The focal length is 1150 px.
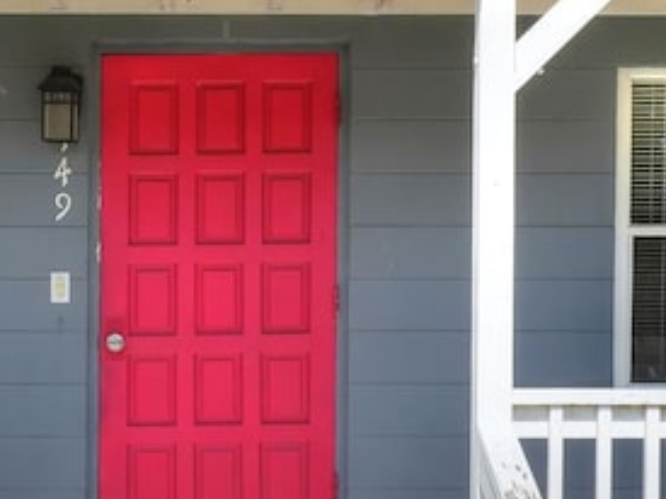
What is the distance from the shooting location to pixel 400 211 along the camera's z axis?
438cm

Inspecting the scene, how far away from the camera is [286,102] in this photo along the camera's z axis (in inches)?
172

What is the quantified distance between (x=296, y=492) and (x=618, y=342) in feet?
4.40

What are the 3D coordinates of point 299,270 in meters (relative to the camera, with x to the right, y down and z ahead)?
(-0.13, 0.08, 4.37)

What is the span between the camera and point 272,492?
4319 millimetres

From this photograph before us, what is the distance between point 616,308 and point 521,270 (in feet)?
1.28

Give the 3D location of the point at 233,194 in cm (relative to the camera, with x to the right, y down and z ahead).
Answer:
(-38, -21, 434)

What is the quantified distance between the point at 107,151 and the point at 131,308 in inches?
23.6

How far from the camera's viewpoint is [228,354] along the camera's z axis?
4.32 meters

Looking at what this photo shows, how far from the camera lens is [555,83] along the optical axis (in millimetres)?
4441

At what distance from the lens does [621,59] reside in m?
4.47

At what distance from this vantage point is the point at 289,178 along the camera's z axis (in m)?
4.37

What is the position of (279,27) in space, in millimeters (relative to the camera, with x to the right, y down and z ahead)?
(-203, -821, 4316)

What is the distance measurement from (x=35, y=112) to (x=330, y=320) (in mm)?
1358

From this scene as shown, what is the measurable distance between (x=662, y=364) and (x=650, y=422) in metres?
1.52

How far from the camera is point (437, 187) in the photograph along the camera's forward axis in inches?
173

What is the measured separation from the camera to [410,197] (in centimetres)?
439

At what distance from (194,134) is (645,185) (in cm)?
171
